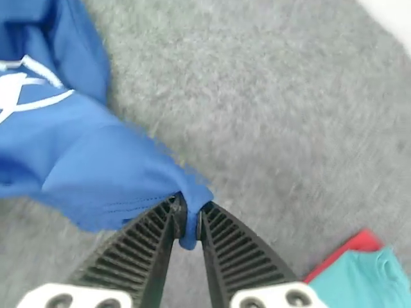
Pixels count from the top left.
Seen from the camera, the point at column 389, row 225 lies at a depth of 0.359 m.
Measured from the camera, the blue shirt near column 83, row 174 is 0.149 m away.
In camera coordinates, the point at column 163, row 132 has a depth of 0.294 m.
